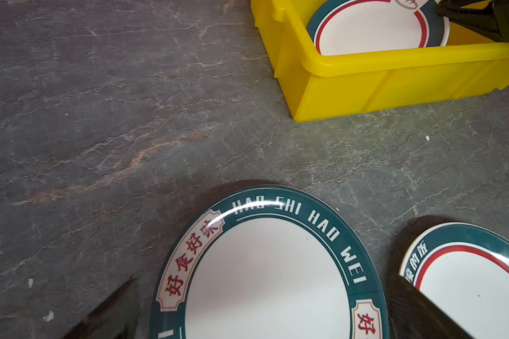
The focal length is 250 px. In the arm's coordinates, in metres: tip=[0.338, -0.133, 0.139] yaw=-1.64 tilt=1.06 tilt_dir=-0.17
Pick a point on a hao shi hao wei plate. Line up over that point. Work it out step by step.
Hao shi hao wei plate: pixel (268, 299)
Spot straight below the gripper: (239, 308)
Gap right in the picture ≈ 0.024 m
Gap up in the picture ≈ 0.006 m
Picture right, in the arm's axes = (cos(yaw), sin(yaw)) = (cos(-1.64), sin(-1.64)) = (-0.069, -0.998)
Picture up, in the arm's axes = (-sin(yaw), cos(yaw)) = (0.998, -0.069)
Move = gap right × picture right + gap up × picture up = 0.024 × (-0.069, -0.998) + 0.006 × (0.998, -0.069) = (0.004, -0.024) m
New position = tip + move = (0.338, -0.133) + (0.004, -0.024) = (0.342, -0.157) m
Length of the move = √(0.004² + (-0.024)²) = 0.024 m
Already lined up (within 0.02 m)? 0.024 ≥ 0.02, so no
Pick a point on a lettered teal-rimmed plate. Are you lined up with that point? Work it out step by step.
Lettered teal-rimmed plate: pixel (380, 15)
Spot straight below the gripper: (239, 308)
Gap right in the picture ≈ 0.171 m
Gap up in the picture ≈ 0.317 m
Picture right, in the arm's axes = (cos(yaw), sin(yaw)) = (cos(-1.64), sin(-1.64)) = (-0.069, -0.998)
Picture up, in the arm's axes = (-sin(yaw), cos(yaw)) = (0.998, -0.069)
Move = gap right × picture right + gap up × picture up = 0.171 × (-0.069, -0.998) + 0.317 × (0.998, -0.069) = (0.305, -0.193) m
New position = tip + move = (0.338, -0.133) + (0.305, -0.193) = (0.643, -0.326) m
Length of the move = √(0.305² + (-0.193)²) = 0.361 m
Lined up (within 0.02 m)? 0.361 ≥ 0.02, so no
